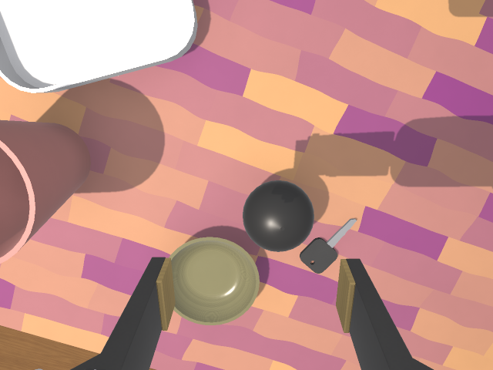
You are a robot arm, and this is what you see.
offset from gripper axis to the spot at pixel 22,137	5.3 inches to the left, 1.6 inches up
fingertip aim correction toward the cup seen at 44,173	4.8 inches to the left, 0.9 inches up
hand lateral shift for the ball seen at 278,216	0.7 inches to the right
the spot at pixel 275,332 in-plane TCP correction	0.8 inches to the right, 6.6 inches down
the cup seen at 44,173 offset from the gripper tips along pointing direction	2.7 inches
